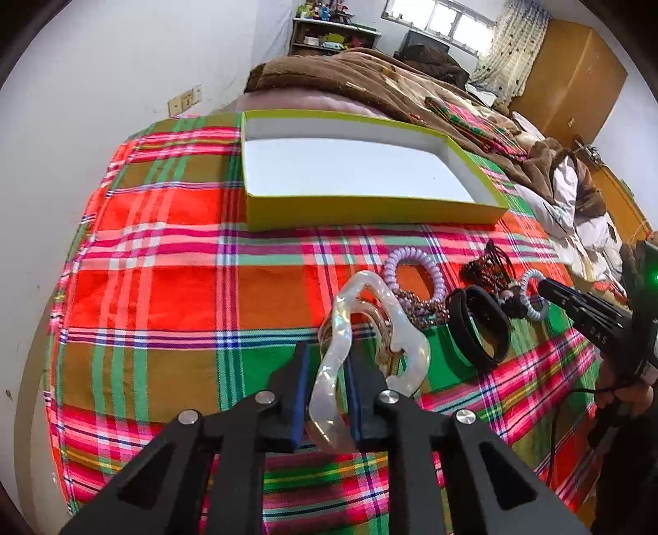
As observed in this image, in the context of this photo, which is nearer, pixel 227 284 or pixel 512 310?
pixel 227 284

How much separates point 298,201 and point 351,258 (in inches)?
2.11

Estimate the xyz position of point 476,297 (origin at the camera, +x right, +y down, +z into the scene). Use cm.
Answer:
(11.5, 1.1, 16.8)

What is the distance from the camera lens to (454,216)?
0.216 meters

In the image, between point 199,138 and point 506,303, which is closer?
point 506,303

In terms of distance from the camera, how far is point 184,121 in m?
0.242

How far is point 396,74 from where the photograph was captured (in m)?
0.641

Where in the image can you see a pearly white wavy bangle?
(362, 329)

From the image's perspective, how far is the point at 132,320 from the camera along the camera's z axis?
0.119 meters

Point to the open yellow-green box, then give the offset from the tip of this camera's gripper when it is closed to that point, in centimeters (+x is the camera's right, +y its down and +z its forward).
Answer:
(370,210), offset (3.4, -8.9, 5.2)

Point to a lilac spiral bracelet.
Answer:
(415, 268)

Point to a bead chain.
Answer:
(424, 309)

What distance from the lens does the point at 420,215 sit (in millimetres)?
204

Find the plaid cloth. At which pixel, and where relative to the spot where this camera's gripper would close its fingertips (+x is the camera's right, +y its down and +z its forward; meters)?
[165, 268], offset (-0.103, -0.044, 0.009)

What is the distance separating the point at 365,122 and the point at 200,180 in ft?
0.666

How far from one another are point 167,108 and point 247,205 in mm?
1082

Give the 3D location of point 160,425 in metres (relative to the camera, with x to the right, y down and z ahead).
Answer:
(-0.088, 0.076, 0.097)

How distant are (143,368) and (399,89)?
2.769ft

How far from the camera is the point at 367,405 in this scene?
76 mm

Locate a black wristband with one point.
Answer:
(477, 329)

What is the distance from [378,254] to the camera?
184 millimetres

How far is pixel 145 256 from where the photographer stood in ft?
0.459

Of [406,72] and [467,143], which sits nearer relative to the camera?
[467,143]
